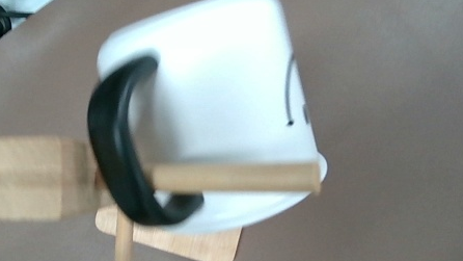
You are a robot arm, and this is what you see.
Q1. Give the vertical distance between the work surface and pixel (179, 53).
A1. 0.294 m

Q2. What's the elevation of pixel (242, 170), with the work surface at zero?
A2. 0.328 m

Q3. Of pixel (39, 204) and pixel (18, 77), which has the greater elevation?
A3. Pixel (39, 204)

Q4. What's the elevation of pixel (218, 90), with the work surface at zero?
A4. 0.291 m

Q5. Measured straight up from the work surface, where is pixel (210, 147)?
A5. 0.290 m

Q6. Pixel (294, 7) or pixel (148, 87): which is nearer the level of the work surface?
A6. Pixel (294, 7)

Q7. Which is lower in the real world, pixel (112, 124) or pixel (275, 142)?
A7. Pixel (275, 142)

